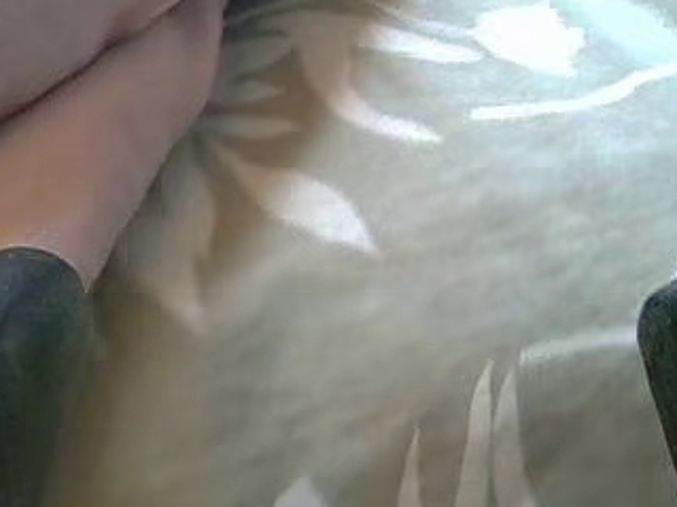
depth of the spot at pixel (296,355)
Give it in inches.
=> 6.4 in.
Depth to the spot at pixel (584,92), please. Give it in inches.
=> 7.9 in.
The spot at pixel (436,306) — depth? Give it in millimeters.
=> 171 mm.
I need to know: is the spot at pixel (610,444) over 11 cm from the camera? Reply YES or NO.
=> YES.
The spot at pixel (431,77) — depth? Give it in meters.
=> 0.199 m.
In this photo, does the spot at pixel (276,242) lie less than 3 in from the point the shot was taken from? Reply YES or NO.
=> NO.
